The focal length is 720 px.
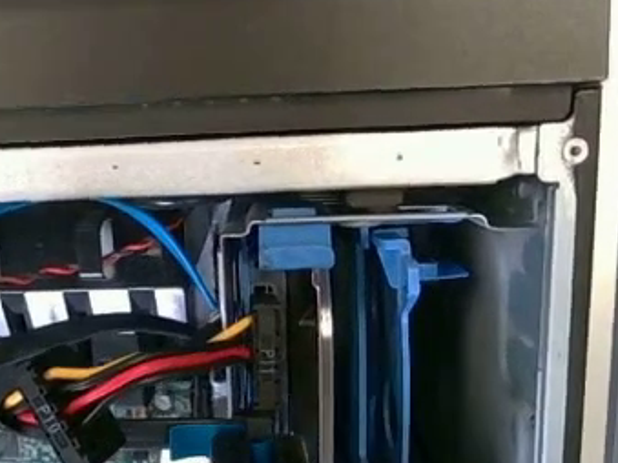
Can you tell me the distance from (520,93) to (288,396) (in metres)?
0.084

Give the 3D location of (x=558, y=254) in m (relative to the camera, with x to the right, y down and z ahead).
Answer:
(0.050, 0.005, 0.153)

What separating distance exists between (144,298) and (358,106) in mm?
106

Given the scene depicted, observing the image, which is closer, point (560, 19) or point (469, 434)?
point (560, 19)

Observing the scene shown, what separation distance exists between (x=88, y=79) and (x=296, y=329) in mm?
75

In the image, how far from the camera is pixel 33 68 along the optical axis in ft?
0.448

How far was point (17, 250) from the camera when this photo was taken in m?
0.206

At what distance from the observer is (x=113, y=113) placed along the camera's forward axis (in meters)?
0.140

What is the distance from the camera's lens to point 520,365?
18.2 centimetres

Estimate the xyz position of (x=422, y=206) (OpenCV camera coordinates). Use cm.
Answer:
(2.6, -0.6, 17.2)

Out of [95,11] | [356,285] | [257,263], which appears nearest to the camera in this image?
[95,11]

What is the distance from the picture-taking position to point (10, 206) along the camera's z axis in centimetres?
16.3

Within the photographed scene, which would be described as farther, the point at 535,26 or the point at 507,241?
the point at 507,241

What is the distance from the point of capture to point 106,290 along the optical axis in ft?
0.709

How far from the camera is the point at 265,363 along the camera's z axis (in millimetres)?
169

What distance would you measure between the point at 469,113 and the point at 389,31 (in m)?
0.022

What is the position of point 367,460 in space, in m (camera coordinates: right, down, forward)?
(0.016, 0.066, 0.208)

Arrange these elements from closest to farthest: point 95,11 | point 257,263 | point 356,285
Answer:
1. point 95,11
2. point 257,263
3. point 356,285

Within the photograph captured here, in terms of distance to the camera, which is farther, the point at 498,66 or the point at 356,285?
the point at 356,285

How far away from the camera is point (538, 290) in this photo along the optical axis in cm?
16.2

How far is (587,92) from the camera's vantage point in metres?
0.146

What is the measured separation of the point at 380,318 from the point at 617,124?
7.11 inches

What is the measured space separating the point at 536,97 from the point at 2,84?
10.4 cm
